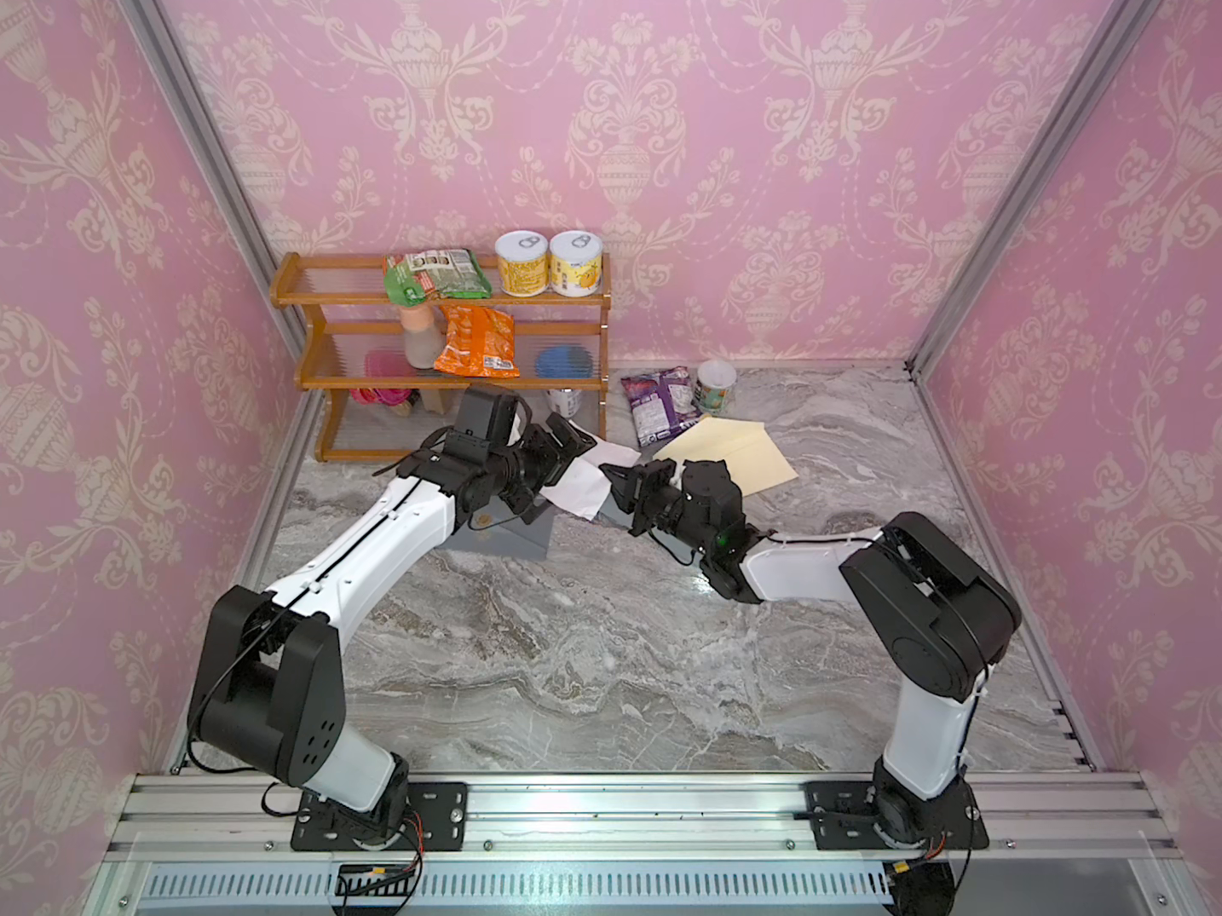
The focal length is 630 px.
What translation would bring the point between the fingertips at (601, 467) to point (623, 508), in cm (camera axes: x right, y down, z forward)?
2.8, 5.0, -6.1
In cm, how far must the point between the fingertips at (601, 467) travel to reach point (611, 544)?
15.2
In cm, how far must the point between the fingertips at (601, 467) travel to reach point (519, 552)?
19.7
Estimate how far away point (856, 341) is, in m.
1.231
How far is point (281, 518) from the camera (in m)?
1.041
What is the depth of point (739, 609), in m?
0.921
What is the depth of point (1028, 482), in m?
0.976
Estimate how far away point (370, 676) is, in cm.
86.4
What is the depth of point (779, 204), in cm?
98.9
